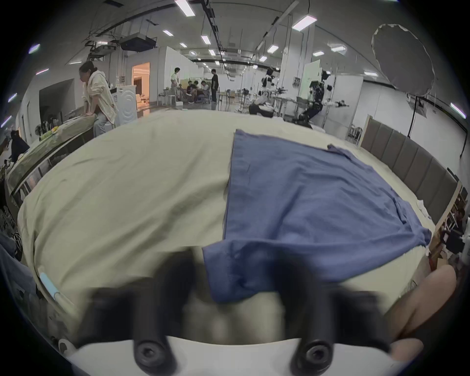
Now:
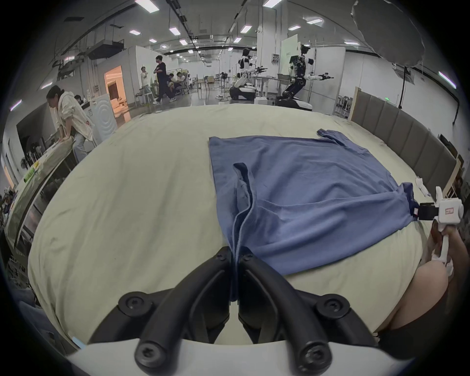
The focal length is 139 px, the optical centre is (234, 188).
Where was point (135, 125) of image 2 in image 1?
[162, 115]
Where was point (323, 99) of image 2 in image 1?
[336, 127]
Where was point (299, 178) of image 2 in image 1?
[312, 166]
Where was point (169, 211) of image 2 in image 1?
[201, 166]
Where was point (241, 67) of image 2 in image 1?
[264, 85]
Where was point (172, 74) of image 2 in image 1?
[196, 81]
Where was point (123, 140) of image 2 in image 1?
[152, 122]
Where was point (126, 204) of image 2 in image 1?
[156, 158]
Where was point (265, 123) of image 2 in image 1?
[283, 131]
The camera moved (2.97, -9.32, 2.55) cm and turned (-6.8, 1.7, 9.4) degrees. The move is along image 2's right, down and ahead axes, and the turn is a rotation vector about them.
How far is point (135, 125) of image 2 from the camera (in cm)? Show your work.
Match in image 1: (162, 115)
Lens distortion: too large to triangulate
Depth by eye ≈ 61.1 cm
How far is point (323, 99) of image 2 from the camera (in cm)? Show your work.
Match in image 1: (336, 127)
Lens distortion: too large to triangulate
Depth by eye ≈ 228.3 cm
